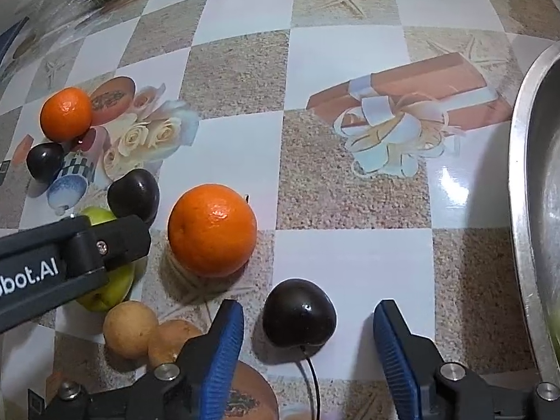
the small orange at column 67, row 113 camera depth = 16.7 centimeters
the large orange at column 211, row 227 width estimate = 3.5 centimeters
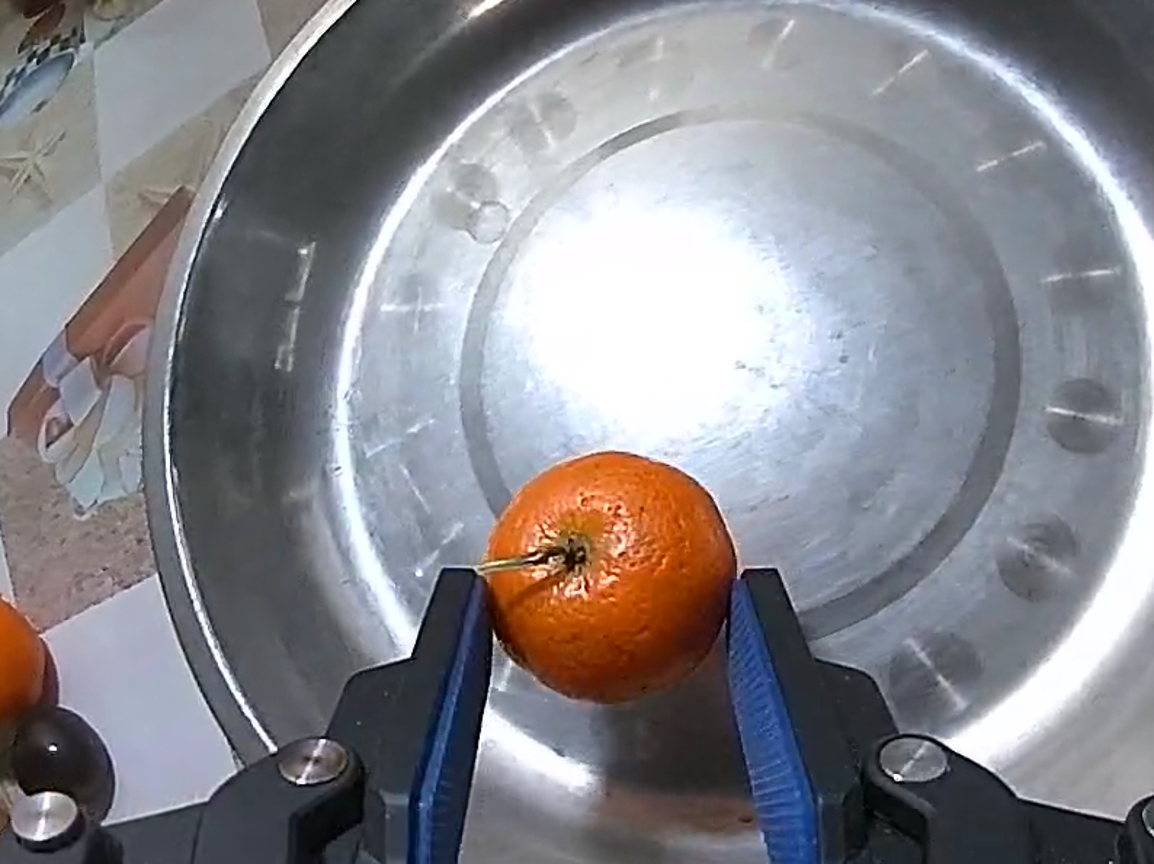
the steel bowl at column 824, row 170 camera depth = 18.2 centimeters
the orange at column 622, row 603 width estimate = 3.4 centimeters
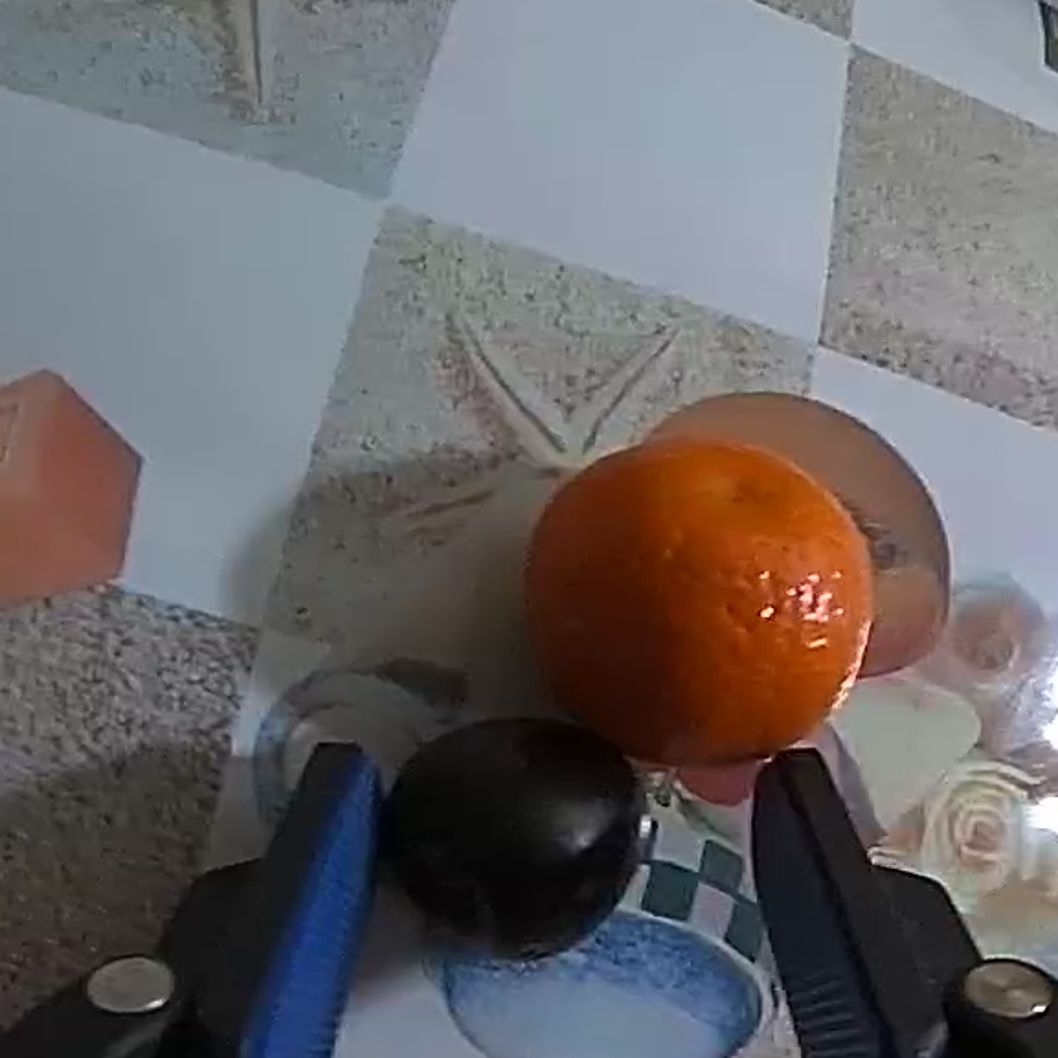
the dimpled orange tangerine at column 695, row 579 camera depth = 11.6 centimeters
the dimpled orange tangerine at column 695, row 579 width estimate = 3.9 centimeters
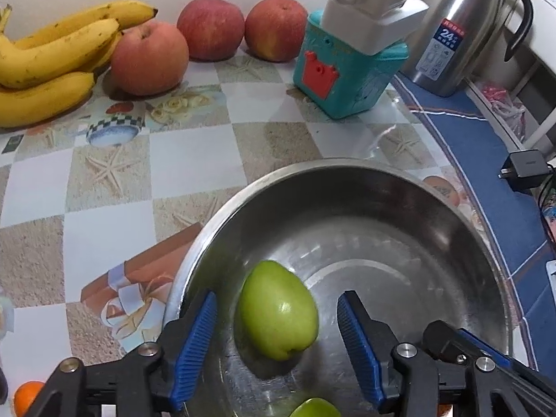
the steel kettle at column 446, row 24 camera depth = 25.1 centimeters
